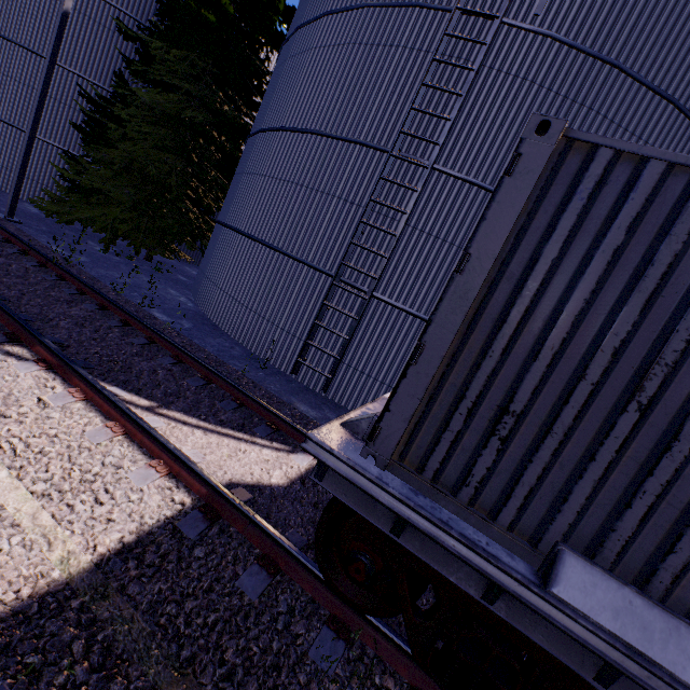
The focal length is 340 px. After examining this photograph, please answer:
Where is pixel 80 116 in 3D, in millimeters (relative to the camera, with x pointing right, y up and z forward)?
(-11598, 9992, 15117)

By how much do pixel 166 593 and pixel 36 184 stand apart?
65.7ft

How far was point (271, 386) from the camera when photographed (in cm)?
770

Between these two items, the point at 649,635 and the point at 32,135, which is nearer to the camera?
the point at 649,635

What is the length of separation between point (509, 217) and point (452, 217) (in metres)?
5.89

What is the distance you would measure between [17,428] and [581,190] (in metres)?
5.29

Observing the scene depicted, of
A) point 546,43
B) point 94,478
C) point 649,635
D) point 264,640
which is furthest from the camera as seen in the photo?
point 546,43

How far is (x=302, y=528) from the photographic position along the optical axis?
3797 millimetres

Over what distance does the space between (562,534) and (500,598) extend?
0.59 metres

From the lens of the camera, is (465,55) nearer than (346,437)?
No

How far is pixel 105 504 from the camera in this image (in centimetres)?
310

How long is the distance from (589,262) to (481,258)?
0.64 metres

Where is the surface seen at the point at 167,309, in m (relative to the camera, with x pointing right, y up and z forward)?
(-4.95, 0.98, 9.62)

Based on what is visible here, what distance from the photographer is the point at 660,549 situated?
2045 mm

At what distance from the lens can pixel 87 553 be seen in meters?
2.70

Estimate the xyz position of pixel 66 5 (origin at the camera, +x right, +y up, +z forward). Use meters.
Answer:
(-8.11, 9.87, 10.04)

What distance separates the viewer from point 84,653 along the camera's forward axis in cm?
213

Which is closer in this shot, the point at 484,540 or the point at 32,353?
the point at 484,540

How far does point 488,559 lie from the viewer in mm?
2172

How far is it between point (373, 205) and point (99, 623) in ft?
25.6

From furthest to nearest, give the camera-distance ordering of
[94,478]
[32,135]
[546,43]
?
[32,135] > [546,43] > [94,478]

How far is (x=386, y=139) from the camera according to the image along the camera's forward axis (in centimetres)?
800

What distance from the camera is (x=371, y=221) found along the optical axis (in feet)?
26.7
